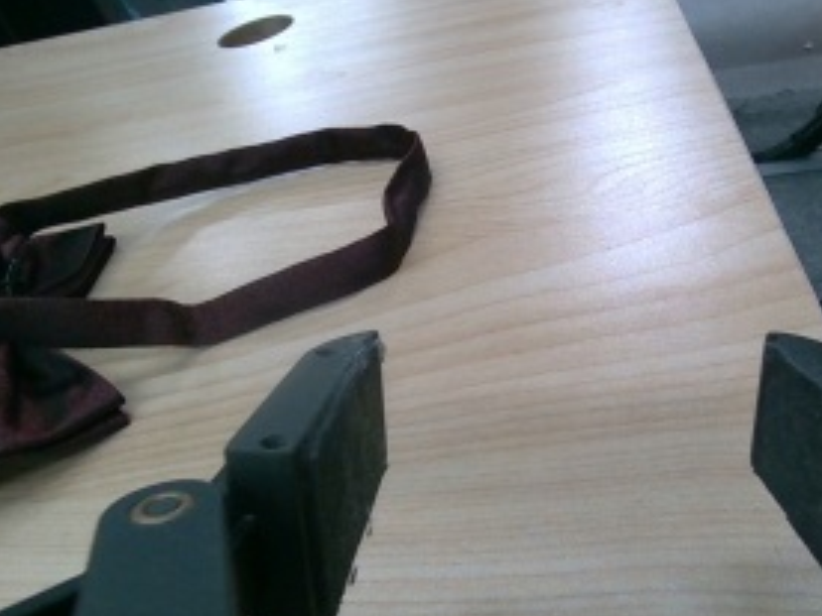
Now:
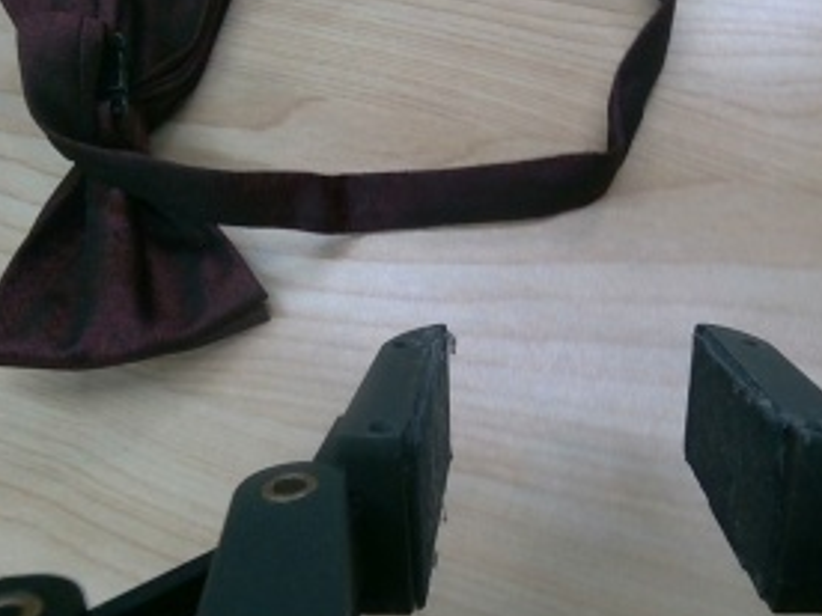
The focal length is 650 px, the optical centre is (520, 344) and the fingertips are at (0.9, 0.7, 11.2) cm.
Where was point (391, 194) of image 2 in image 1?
[228, 308]
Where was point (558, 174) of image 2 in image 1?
[359, 253]
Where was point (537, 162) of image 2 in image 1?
[343, 249]
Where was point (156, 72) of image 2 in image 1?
[47, 287]
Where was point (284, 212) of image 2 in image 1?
[135, 330]
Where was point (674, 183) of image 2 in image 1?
[449, 248]
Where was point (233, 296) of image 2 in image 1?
[93, 402]
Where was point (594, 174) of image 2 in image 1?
[387, 250]
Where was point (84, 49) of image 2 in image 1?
out of view
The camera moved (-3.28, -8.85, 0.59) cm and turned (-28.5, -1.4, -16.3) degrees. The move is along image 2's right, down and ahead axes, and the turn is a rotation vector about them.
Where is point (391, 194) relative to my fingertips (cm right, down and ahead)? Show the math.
In image 1: (228, 308)
Lens distortion: small
With the camera's turn undone = (228, 308) rotated by (28.5, 1.4, 16.3) degrees = (266, -154)
Disparity in y = -154 - 194 = -348 px
Pixels from centre = -154 - 344 = -498 px
Depth = (focal length × move down - pixels from centre × move ahead) / disparity = (650 × (-8.85) - (-498) × 0.59) / (-348) = (-5752.5 - (-293.82)) / (-348) = -5458.68 / (-348) = 15.7 cm
Right of the camera = (x - centre x) × depth / focal length = (391 - 520) × 15.7 / 650 = -3.1 cm
Down from the camera = (y - centre y) × depth / focal length = (194 - 344) × 15.7 / 650 = -3.6 cm
From the fingertips = (right, down, depth) - fingertips = (-3.1, -3.6, 15.7) - (0.9, 0.7, 11.2) = (-4.0, -4.3, 4.5) cm
Would closing now pinch that exact spot? no
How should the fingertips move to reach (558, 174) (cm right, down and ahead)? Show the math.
In image 1: (359, 253)
Lens distortion: small
With the camera's turn undone = (359, 253) rotated by (28.5, 1.4, 16.3) degrees = (432, -185)
Disparity in y = -185 - 174 = -359 px
Pixels from centre = -185 - 344 = -529 px
Depth = (focal length × move down - pixels from centre × move ahead) / disparity = (650 × (-8.85) - (-529) × 0.59) / (-359) = (-5752.5 - (-312.11)) / (-359) = -5440.39 / (-359) = 15.2 cm
Right of the camera = (x - centre x) × depth / focal length = (558 - 520) × 15.2 / 650 = 0.9 cm
Down from the camera = (y - centre y) × depth / focal length = (174 - 344) × 15.2 / 650 = -4.0 cm
From the fingertips = (right, down, depth) - fingertips = (0.9, -4.0, 15.2) - (0.9, 0.7, 11.2) = (0.0, -4.7, 4.0) cm
Would closing now pinch that exact spot? no
